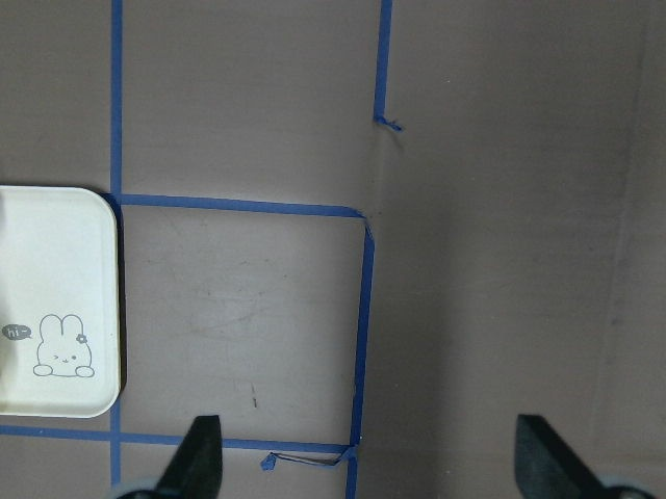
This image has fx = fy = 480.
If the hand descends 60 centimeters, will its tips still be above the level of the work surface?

no

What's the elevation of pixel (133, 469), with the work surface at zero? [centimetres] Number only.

0.0

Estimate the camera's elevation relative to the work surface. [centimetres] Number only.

45.3

